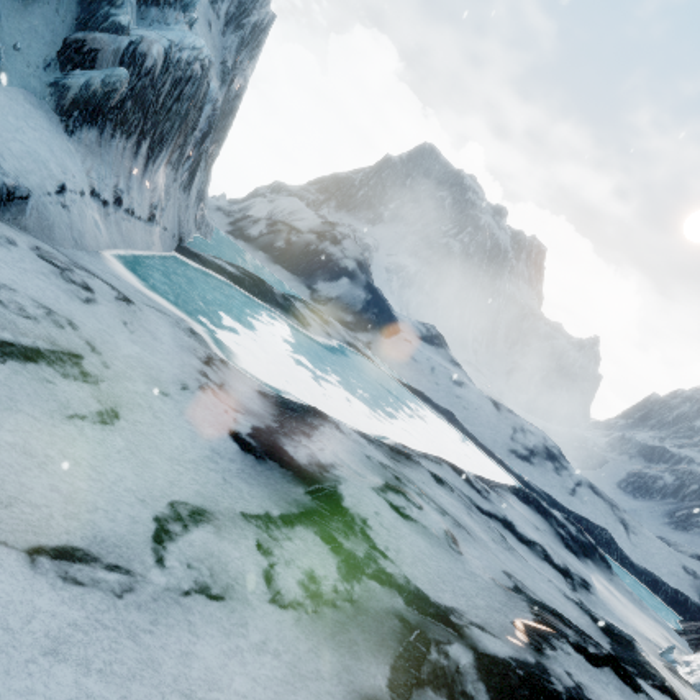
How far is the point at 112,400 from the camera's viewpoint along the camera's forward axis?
5.73m

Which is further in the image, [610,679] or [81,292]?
[81,292]

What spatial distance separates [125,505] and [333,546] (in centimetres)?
232

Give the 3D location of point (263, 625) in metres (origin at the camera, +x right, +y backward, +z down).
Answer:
(-0.71, -4.09, 2.22)

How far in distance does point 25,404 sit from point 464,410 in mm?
34093

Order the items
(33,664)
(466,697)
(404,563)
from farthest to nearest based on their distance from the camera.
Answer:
(404,563) → (466,697) → (33,664)

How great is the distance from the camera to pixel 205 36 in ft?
78.3

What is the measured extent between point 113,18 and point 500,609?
15244 mm

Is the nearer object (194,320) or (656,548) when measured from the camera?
(194,320)

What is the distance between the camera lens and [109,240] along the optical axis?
43.2 ft

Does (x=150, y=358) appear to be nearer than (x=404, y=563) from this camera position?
No

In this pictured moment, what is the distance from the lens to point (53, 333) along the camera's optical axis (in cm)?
593

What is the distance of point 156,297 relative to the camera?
12.3 metres

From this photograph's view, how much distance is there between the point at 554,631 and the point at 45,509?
6.07 m

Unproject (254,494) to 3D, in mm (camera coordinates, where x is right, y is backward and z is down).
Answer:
(-1108, -5911, 1670)

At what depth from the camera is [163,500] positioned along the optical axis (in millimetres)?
4731

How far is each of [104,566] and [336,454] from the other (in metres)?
5.03

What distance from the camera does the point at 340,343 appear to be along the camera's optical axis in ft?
96.3

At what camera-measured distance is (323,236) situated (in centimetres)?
4377

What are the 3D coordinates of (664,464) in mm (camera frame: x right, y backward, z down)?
(37950, -65518, 14106)

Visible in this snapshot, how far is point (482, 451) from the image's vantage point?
2992 centimetres

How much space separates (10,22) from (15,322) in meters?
9.93

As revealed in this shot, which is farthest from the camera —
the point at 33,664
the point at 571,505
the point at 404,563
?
the point at 571,505
